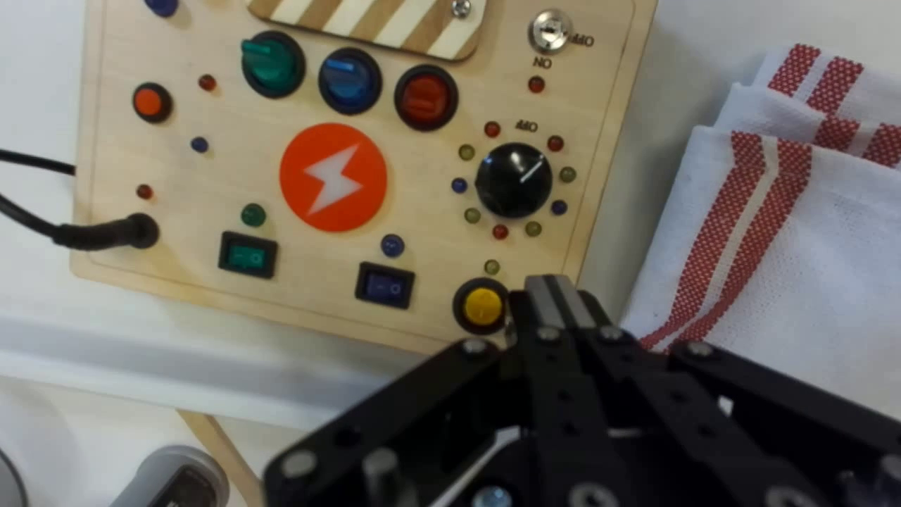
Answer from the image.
Question: How far from the camera would you say the crumpled red-striped cloth is?
(A) 17 cm
(B) 26 cm
Answer: A

Question: The black dial — how wide is it in reality, in centimeters? Round it.
Answer: 3 cm

Question: depth of the yellow button at x=483, y=307
(A) 71 cm
(B) 19 cm
(C) 10 cm
(D) 37 cm
Answer: B

